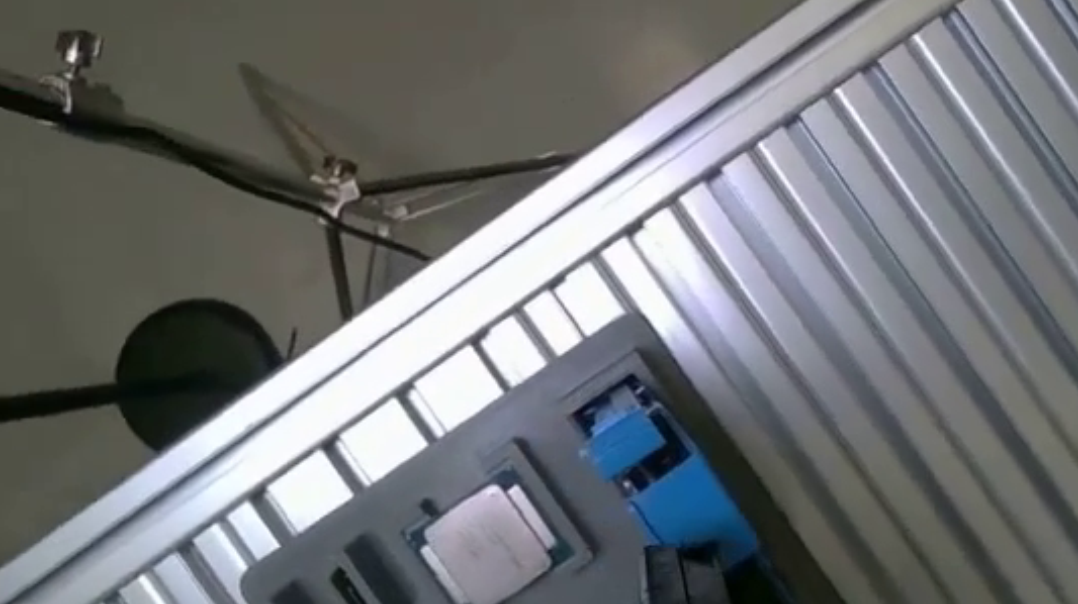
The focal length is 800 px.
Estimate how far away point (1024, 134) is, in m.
0.340
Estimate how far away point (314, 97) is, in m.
1.126
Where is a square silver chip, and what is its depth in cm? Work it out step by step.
Pixel: (482, 542)
Edges: (454, 505), (513, 592)
Size in pixels = √((513 - 454)² + (592 - 505)²) = 105 px
Physical size ≈ 4.3 cm
Distance = focal length × physical size / size in pixels = 800 × 4.3 / 105 = 32.8 cm
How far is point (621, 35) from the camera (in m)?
1.121
